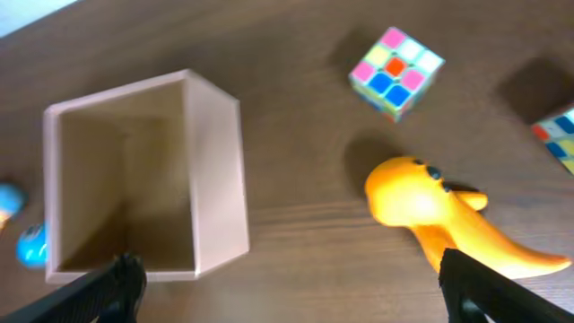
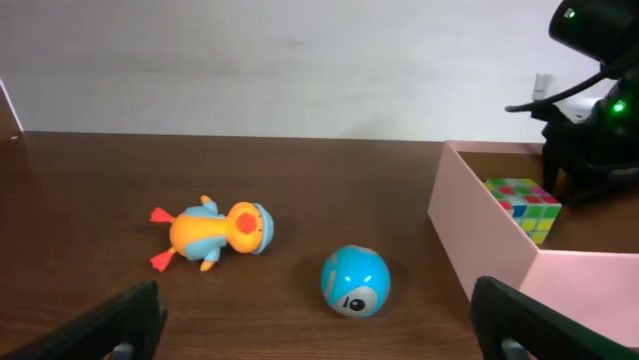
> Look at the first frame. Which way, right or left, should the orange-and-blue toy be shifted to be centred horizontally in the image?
Left.
